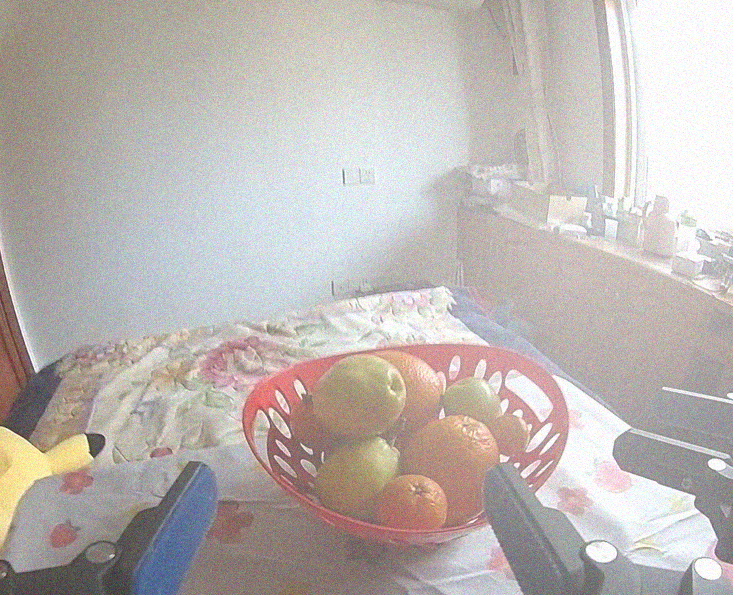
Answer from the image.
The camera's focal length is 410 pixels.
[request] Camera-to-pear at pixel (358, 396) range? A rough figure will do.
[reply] The range from the camera to the pear at pixel (358, 396) is 0.3 m.
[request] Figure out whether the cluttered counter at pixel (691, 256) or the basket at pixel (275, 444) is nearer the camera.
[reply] Looking at the basket at pixel (275, 444) and the cluttered counter at pixel (691, 256), what sits nearer the lens is the basket.
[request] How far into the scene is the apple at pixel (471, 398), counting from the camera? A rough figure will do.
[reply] In camera coordinates, the apple at pixel (471, 398) has a depth of 0.3 m.
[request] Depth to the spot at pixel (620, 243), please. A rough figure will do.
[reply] The z-distance from the camera to the spot at pixel (620, 243) is 1.5 m.
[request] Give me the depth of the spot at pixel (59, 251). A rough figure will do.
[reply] Along the camera's viewing axis, the spot at pixel (59, 251) is 1.6 m out.
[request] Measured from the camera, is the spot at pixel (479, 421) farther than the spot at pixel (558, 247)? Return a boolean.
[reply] False
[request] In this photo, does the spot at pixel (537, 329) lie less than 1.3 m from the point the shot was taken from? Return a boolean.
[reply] False
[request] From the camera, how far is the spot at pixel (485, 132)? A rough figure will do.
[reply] The depth of the spot at pixel (485, 132) is 2.2 m.
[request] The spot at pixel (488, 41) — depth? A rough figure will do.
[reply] The scene depth at the spot at pixel (488, 41) is 2.0 m.
